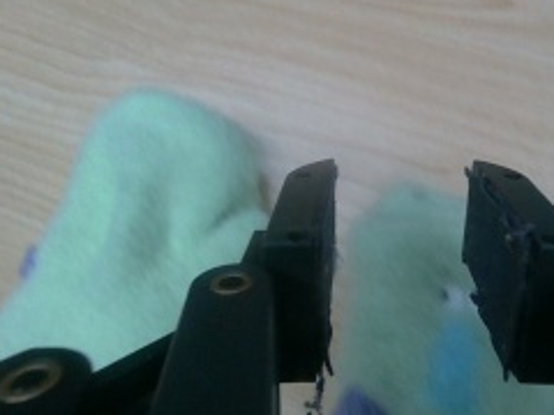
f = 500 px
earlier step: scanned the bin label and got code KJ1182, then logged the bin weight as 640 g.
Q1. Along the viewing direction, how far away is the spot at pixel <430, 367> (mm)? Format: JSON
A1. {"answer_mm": 126}

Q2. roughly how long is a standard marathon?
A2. about 42.2 km

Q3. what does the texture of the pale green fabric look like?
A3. it looks soft and fuzzy, a bit like fleece.

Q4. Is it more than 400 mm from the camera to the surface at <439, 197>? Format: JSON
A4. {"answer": false}

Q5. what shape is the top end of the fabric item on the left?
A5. its top end is rounded.

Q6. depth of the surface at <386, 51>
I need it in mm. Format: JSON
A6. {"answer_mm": 211}

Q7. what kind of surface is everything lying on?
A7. it's a light surface with a wood grain look.

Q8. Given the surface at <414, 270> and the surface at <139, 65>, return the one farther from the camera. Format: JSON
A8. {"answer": "surface at <139, 65>"}

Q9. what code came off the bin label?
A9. the bin label code was KJ1182.

